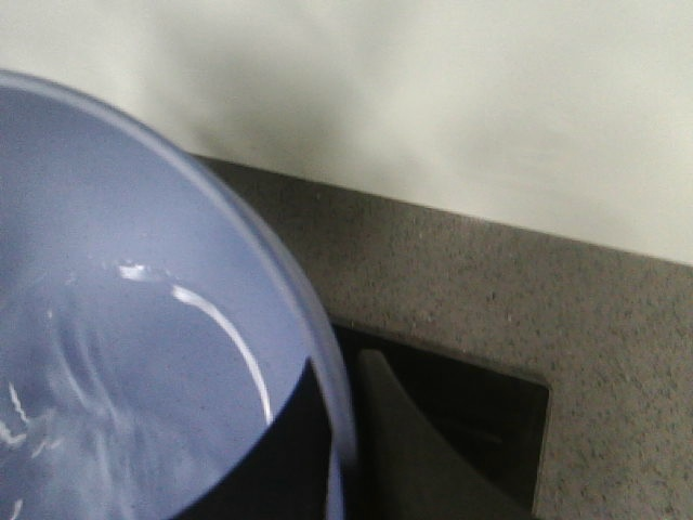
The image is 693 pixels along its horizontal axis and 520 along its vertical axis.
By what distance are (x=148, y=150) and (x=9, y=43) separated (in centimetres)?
28.4

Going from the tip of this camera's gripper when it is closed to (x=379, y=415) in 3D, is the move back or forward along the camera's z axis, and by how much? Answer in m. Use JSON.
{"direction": "back", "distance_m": 0.030}

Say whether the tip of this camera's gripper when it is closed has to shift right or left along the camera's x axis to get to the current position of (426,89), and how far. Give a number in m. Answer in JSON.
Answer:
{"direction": "right", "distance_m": 0.043}

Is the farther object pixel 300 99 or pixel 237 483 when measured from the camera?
pixel 300 99

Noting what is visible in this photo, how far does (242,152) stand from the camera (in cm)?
40.8

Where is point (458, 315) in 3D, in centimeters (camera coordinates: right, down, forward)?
(7.3, 4.5, 35.7)

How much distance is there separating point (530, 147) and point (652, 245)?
118 mm

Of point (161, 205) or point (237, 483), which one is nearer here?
point (237, 483)

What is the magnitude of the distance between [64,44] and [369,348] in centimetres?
27.4

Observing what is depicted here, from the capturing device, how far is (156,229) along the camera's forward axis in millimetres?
159

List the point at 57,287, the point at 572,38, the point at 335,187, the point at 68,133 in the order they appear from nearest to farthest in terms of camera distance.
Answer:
1. the point at 68,133
2. the point at 57,287
3. the point at 572,38
4. the point at 335,187

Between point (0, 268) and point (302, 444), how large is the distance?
5.15 inches

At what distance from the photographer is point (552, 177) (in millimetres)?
353

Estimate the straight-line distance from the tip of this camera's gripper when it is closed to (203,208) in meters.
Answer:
0.068

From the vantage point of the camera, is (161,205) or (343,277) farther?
(343,277)

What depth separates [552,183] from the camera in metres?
0.358

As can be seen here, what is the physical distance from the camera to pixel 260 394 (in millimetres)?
167

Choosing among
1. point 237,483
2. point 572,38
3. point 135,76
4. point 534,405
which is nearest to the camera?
point 237,483

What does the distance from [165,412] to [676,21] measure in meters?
0.268

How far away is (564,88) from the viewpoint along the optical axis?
287 millimetres

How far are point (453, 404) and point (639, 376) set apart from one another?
0.116 m

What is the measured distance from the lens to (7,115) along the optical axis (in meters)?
0.131

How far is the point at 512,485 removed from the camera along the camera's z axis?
0.302m

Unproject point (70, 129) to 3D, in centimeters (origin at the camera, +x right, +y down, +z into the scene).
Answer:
(-7.1, -3.0, 13.6)

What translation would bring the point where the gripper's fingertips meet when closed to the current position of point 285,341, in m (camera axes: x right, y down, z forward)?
(-0.020, -0.004, 0.043)

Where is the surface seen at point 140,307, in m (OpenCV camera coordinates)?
(-0.067, 0.018, 0.169)

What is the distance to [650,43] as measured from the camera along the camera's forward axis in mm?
254
